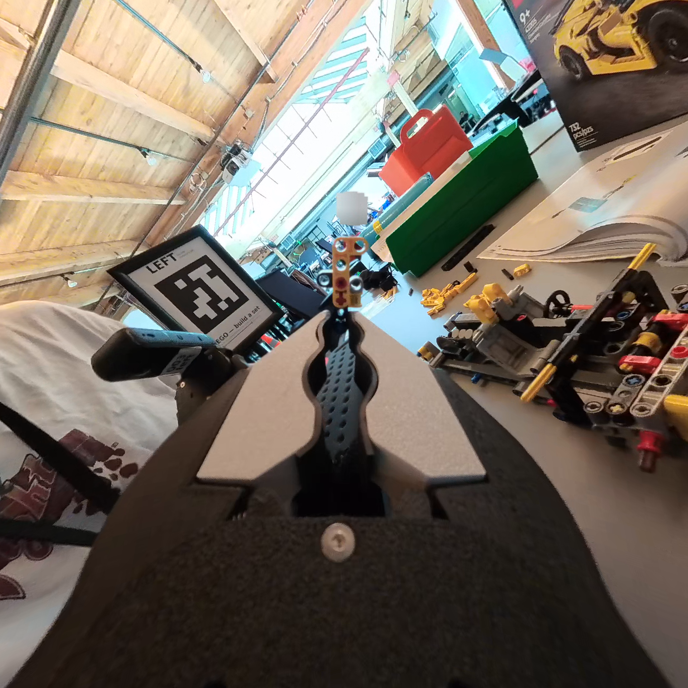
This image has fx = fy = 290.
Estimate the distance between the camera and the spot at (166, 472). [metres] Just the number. 0.065
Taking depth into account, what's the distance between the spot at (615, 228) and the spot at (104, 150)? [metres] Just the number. 4.885
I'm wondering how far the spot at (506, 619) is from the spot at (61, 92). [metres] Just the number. 4.303
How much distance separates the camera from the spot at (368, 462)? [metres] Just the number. 0.072
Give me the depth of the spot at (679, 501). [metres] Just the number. 0.110
